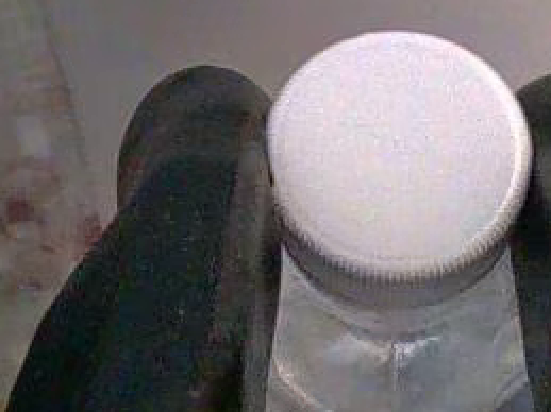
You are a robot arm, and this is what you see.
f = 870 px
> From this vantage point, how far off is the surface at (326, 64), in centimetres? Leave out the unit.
8.8
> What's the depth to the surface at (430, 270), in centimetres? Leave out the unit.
8.2
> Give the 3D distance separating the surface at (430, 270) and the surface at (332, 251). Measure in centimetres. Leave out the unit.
0.9
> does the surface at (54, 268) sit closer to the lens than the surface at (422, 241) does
no
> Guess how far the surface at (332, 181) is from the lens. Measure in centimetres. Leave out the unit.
8.4
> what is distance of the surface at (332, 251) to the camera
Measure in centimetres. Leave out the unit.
8.3
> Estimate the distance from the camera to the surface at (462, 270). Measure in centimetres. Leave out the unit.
8.3
